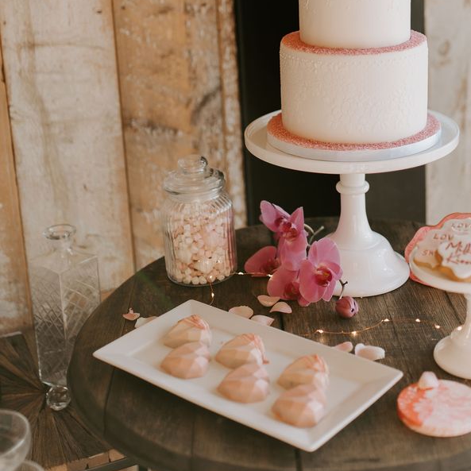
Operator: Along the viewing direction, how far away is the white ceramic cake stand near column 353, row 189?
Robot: 1.87 m
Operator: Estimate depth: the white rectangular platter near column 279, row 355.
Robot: 1.73 m
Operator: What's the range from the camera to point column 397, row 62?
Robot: 1.76 m
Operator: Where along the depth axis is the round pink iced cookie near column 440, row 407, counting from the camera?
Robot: 1.59 m
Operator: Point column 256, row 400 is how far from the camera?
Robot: 1.62 m
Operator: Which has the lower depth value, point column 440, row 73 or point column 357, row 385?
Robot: point column 357, row 385
